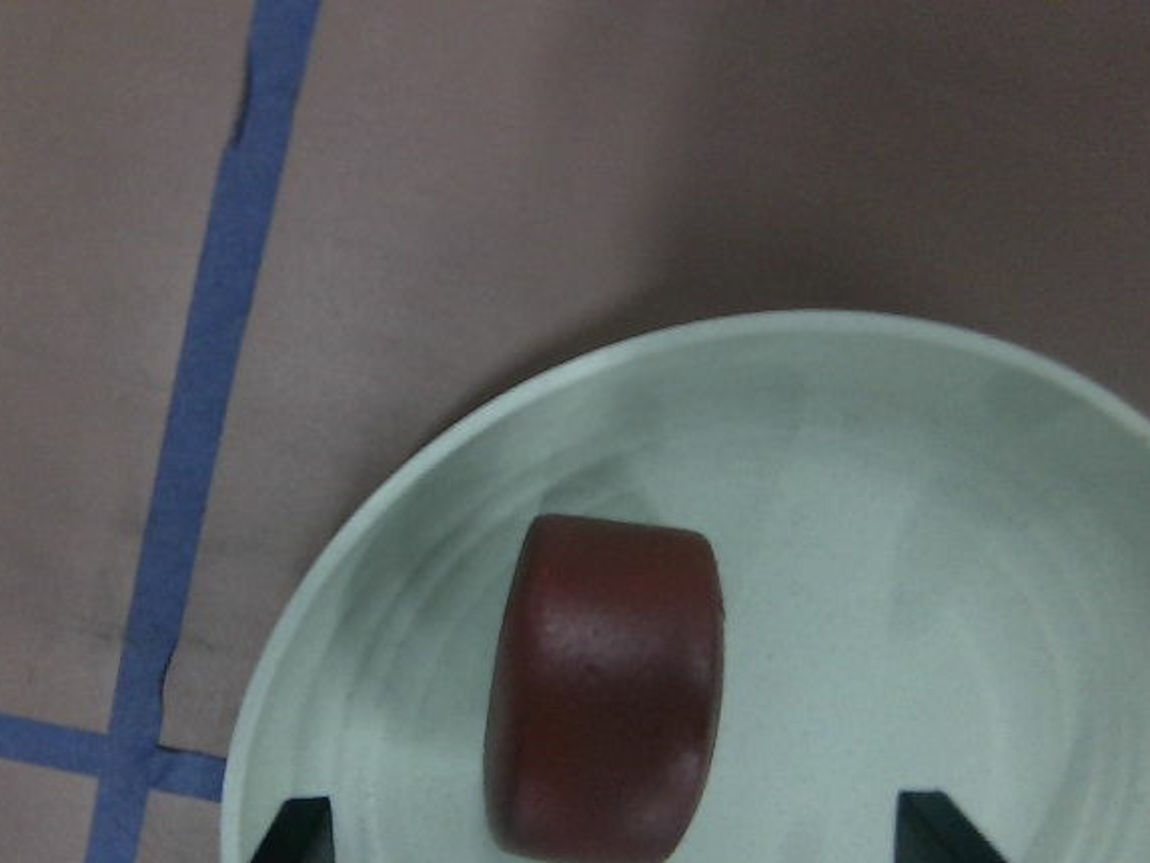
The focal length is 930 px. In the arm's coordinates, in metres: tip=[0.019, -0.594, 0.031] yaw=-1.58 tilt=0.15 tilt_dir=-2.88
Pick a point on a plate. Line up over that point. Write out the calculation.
Plate: at (934, 511)
Where the gripper would land: (608, 816)
Gap right in the image ≈ 0.066 m
Gap up in the image ≈ 0.046 m
Image right, in the arm's axes = (cos(yaw), sin(yaw)) = (cos(-1.58), sin(-1.58)) = (-0.009, -1.000)
Image up, in the arm's axes = (-sin(yaw), cos(yaw)) = (1.000, -0.009)
Move = gap right × image right + gap up × image up = 0.066 × (-0.009, -1.000) + 0.046 × (1.000, -0.009) = (0.045, -0.066) m
Target = tip + move = (0.019, -0.594) + (0.045, -0.066) = (0.064, -0.660) m
Length of the move = √(0.045² + (-0.066)²) = 0.080 m
Lined up to begin with (within 0.02 m)? 0.080 ≥ 0.02, so no
